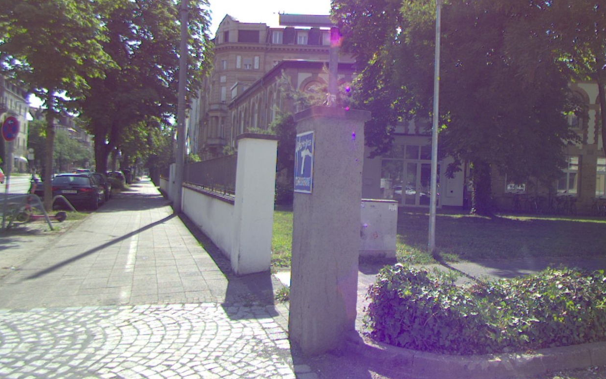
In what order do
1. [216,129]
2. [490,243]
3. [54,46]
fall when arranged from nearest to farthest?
[490,243], [54,46], [216,129]

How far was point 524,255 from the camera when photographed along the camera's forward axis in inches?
344

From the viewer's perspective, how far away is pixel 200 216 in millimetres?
11435

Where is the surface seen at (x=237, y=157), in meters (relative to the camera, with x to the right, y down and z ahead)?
(-0.91, -0.44, 6.96)

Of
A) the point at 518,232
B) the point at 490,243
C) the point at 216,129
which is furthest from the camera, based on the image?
the point at 216,129

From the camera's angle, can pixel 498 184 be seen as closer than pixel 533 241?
No

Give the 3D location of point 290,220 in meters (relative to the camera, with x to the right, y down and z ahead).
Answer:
(-0.10, 0.26, 4.29)

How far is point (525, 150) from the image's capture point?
1384 cm

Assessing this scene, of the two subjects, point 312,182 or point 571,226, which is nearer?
point 312,182

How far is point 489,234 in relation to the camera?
11.2m

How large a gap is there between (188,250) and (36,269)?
2.39 metres

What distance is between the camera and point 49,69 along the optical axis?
15.1 meters

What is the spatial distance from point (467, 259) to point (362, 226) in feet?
6.42

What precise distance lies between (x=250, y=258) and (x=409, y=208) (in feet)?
47.3

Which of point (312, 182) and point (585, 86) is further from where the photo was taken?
point (585, 86)

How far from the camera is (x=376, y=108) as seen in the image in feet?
65.3

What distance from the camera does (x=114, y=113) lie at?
27075mm

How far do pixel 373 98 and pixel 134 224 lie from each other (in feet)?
36.3

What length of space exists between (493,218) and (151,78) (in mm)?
25565

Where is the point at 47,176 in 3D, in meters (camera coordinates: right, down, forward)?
(-7.62, -0.38, 15.51)

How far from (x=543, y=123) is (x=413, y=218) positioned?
4.98 meters

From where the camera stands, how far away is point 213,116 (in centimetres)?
5835

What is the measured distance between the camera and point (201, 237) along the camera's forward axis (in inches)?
422
